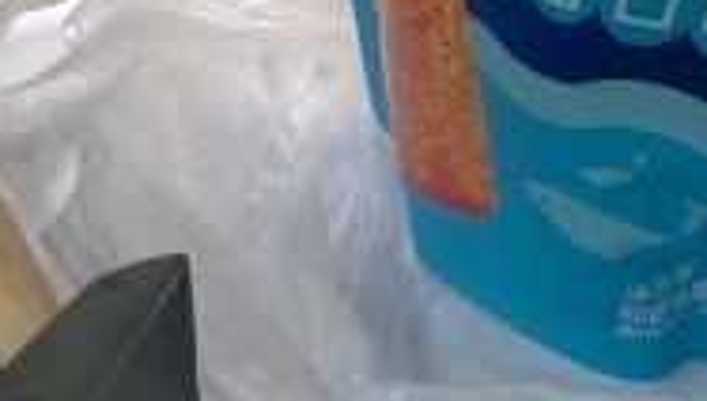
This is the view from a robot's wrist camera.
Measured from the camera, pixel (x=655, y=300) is 17.6 centimeters away.
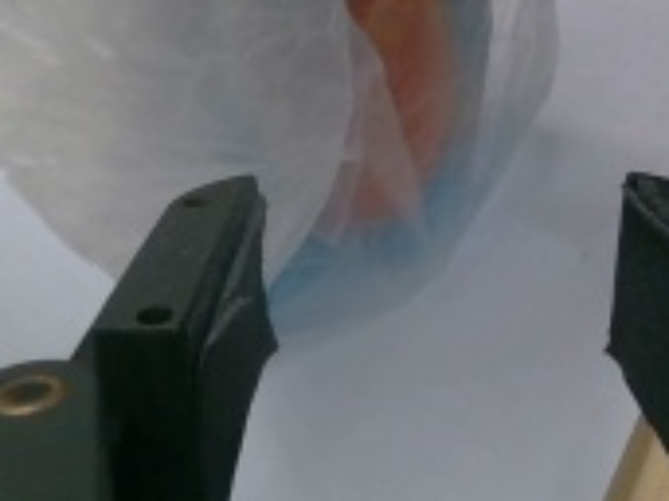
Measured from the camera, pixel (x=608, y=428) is 24.8 centimeters away.
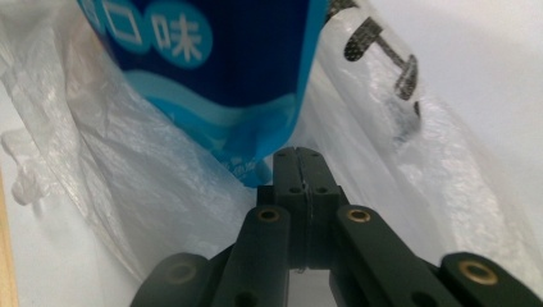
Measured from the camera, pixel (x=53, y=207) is 15.1 centimeters away.
